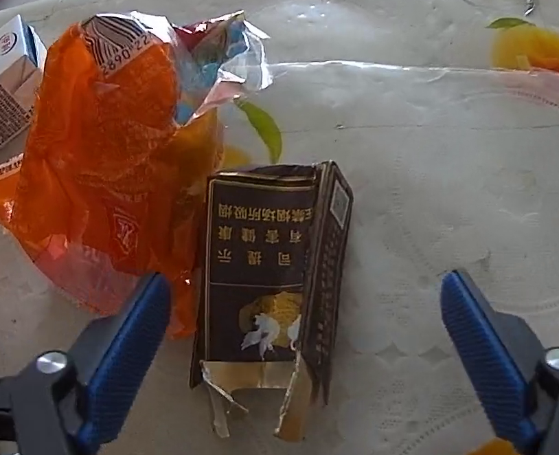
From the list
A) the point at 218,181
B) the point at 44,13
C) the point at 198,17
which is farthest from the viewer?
the point at 44,13

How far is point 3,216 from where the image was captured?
142mm

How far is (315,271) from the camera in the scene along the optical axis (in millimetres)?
126

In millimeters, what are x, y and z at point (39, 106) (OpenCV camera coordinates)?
(-81, -37, 121)

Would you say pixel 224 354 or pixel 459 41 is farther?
pixel 459 41

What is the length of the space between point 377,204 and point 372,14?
0.099 m

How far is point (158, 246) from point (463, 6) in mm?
176

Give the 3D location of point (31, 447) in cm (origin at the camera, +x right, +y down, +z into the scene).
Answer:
(-4.2, 3.9, 5.5)

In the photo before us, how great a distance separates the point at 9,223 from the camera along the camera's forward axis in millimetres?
140

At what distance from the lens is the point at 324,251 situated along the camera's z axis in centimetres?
13.0

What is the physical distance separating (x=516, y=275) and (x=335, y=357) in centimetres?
6.8

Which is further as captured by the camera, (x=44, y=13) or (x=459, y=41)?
(x=44, y=13)

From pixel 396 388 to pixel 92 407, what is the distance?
0.093 meters

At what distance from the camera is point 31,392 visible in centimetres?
6.8

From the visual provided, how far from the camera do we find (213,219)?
137mm

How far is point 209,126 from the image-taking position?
144 millimetres

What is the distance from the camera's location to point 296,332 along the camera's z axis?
128 mm

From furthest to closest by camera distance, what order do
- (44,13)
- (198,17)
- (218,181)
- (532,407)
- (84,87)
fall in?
(44,13), (198,17), (218,181), (84,87), (532,407)

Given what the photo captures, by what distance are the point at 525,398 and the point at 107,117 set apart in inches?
5.11

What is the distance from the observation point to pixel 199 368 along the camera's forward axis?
13.5cm

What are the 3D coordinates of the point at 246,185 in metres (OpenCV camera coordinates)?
(-0.011, -0.014, 0.137)

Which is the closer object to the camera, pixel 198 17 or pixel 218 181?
pixel 218 181
